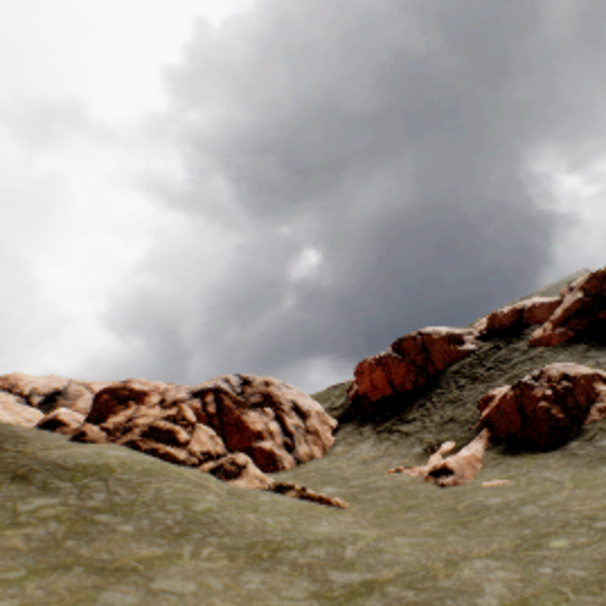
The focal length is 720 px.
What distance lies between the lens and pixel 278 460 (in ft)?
116

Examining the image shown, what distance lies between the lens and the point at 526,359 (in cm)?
3722

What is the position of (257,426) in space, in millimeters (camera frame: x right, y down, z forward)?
(-1950, 6324, 36731)

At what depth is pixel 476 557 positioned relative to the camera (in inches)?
719

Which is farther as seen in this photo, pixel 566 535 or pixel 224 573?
pixel 566 535

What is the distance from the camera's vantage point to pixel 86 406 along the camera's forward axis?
7047cm

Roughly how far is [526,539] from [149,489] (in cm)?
1142

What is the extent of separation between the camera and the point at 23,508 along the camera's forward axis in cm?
2150

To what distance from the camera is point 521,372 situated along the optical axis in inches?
1424

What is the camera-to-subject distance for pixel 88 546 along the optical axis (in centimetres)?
1896

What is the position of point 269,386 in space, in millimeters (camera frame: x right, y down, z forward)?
(-1509, 4659, 39735)

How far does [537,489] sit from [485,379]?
14.1m

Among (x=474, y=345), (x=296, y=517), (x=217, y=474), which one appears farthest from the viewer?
(x=474, y=345)

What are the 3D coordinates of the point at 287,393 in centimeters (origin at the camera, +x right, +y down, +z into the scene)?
(-55, 504, 3969)

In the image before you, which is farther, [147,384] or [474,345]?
[474,345]

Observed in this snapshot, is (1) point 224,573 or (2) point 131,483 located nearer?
(1) point 224,573

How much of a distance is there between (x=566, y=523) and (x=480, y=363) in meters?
20.6

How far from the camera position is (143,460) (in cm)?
2555

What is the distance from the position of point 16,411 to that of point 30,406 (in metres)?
5.27

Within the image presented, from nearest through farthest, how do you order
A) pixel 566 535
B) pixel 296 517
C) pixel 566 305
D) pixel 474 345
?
pixel 566 535, pixel 296 517, pixel 566 305, pixel 474 345

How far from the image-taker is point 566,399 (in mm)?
29750

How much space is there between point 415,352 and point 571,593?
2839 centimetres

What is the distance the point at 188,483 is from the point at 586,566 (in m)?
12.9
